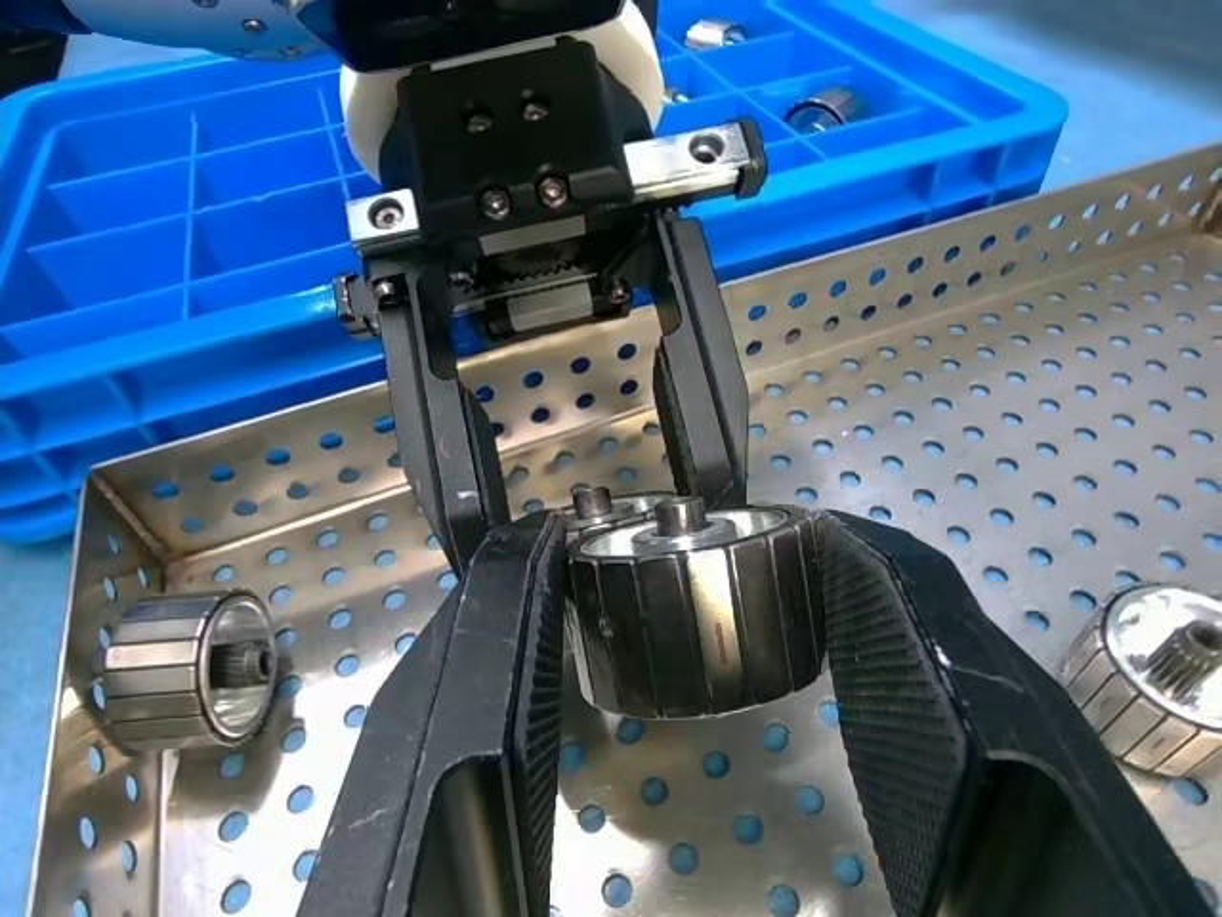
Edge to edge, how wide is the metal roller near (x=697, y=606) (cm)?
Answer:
About 3.0 centimeters.
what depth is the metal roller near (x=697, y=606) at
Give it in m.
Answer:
Around 0.087 meters.
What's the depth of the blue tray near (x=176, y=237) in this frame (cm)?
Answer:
About 26.5 centimeters.
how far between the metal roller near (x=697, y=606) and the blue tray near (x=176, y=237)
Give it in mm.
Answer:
They're about 260 millimeters apart.
